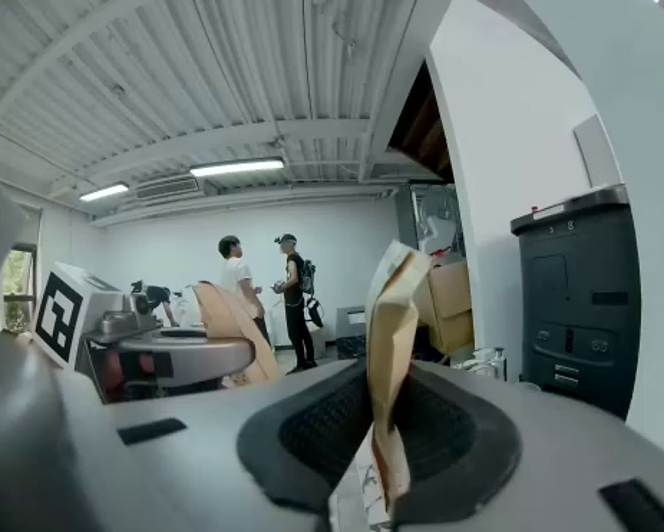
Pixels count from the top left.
Which one is closer up, the surface at 422,353 or the surface at 301,212? Tell me briefly.
Closer: the surface at 422,353
Is the camera closer to the surface at 347,195 than to the surface at 438,187?
No.
Estimate depth: the surface at 356,251. (in m) Tell me briefly.
Its depth is about 3.68 m.
camera to the surface at 505,115 distance pls
(in m) Tell me briefly.
About 0.91 m.
Camera-to-surface at 535,192 range? (in m) Tell me briefly.
Maybe 0.88 m.
